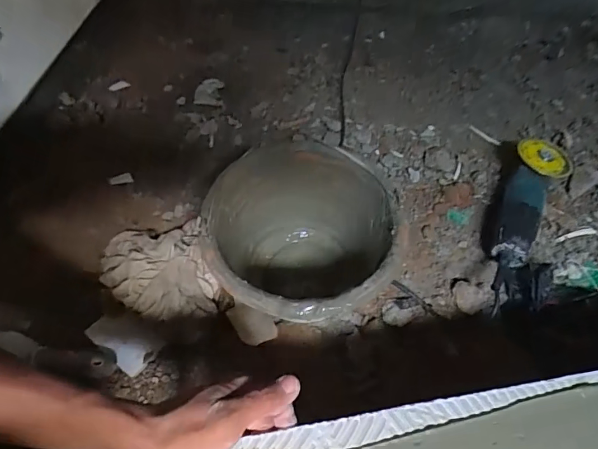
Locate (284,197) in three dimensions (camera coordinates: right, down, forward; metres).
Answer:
(-0.021, -0.039, 0.630)

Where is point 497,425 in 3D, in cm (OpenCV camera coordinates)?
(17.7, 17.9, 38.7)

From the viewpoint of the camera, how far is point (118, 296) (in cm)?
61.3

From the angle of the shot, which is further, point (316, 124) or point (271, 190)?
point (316, 124)

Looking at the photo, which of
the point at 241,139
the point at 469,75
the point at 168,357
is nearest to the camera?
the point at 168,357

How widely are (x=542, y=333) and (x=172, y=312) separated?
19.98 inches

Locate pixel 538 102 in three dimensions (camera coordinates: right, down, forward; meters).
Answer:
(0.525, -0.267, 0.951)

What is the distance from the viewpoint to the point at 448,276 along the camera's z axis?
683 millimetres

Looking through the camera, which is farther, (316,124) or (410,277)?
(316,124)

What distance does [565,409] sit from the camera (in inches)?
15.61

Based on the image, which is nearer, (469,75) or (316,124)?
(316,124)

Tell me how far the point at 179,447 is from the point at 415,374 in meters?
0.366

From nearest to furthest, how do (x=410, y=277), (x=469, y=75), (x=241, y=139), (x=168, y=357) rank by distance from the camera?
(x=168, y=357) < (x=410, y=277) < (x=241, y=139) < (x=469, y=75)

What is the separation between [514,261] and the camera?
2.137 ft

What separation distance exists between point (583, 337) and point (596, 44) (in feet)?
2.787

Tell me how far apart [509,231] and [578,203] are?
215 mm

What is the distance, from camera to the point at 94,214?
2.540 ft

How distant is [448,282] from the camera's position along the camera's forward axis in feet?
2.209

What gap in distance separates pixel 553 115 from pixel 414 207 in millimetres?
416

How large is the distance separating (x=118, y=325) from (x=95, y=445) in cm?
31.0

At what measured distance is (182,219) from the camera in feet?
2.477

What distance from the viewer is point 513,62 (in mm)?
1031

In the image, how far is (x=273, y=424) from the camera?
38.7 centimetres
